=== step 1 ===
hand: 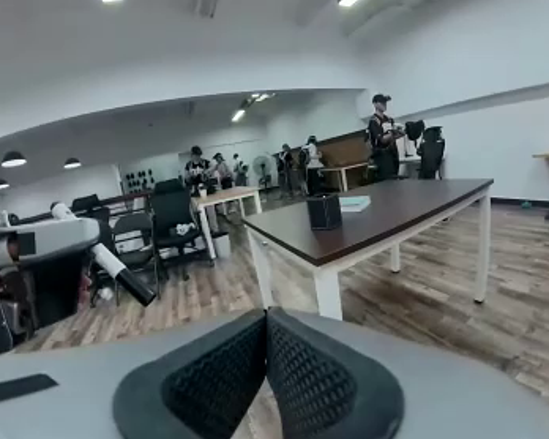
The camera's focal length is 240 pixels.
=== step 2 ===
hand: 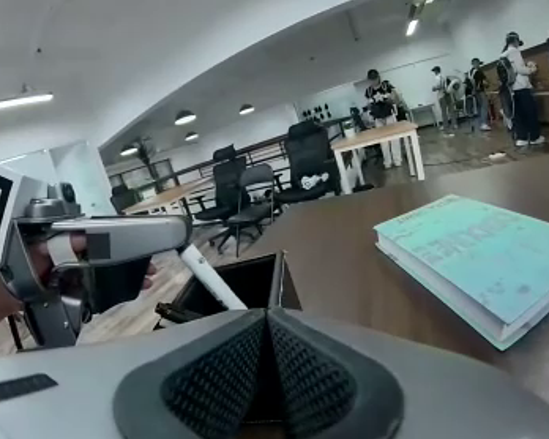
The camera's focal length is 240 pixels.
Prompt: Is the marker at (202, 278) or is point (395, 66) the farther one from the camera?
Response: Point (395, 66)

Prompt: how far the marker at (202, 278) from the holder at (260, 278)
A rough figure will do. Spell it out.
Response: Five centimetres

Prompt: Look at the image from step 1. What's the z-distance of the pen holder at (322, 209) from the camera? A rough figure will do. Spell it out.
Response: Eighty-three centimetres

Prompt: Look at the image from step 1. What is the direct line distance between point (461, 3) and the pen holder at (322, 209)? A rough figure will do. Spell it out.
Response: Three hundred eighty-seven centimetres

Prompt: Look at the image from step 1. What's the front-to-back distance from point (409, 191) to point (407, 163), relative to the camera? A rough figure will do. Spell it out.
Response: Two hundred fifty-eight centimetres

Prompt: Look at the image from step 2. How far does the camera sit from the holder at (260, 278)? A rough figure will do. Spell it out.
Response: Twenty-one centimetres

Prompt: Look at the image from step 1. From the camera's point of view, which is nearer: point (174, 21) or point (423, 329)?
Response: Point (423, 329)

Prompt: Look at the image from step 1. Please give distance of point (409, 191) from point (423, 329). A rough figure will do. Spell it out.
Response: Seventy-seven centimetres

